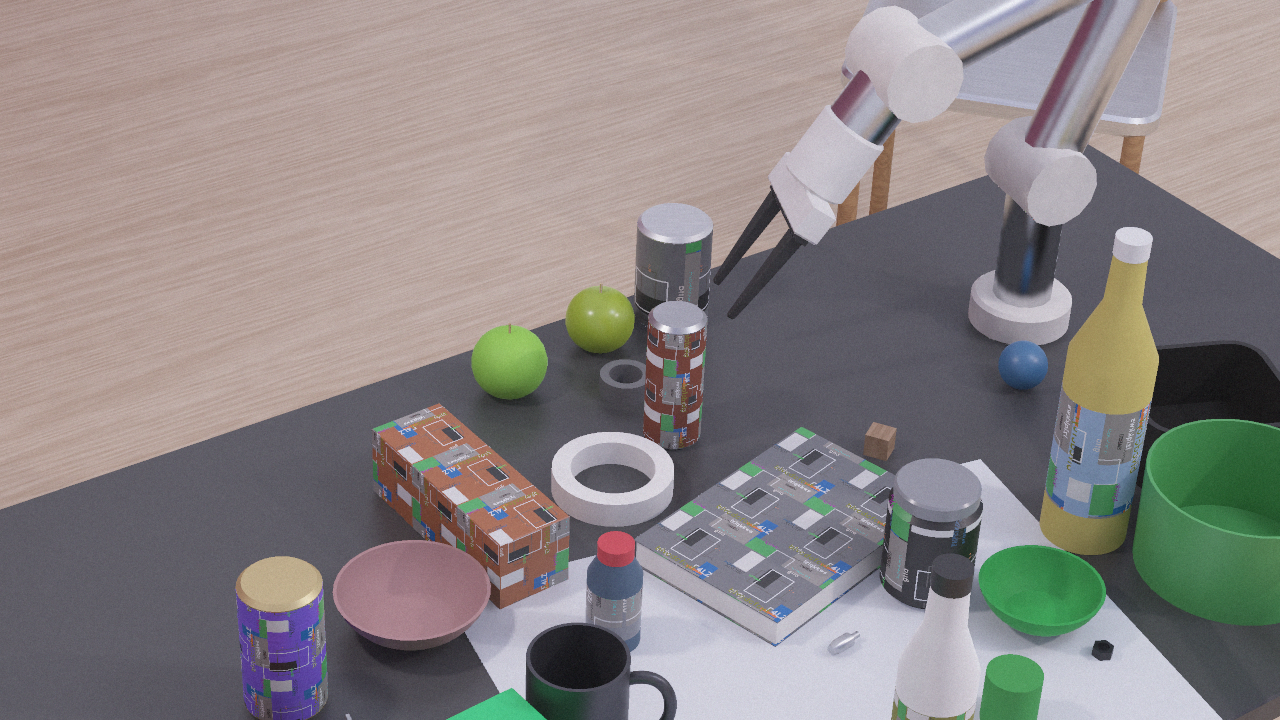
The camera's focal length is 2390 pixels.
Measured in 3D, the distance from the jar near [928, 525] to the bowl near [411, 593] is 0.43m.
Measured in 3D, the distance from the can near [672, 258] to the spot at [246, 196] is 1.71m.
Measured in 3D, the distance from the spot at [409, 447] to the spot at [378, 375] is 1.41m.
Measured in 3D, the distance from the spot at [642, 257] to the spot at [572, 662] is 0.58m.
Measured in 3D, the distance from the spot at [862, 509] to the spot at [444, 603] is 0.38m.
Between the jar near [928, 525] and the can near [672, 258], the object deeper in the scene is the can.
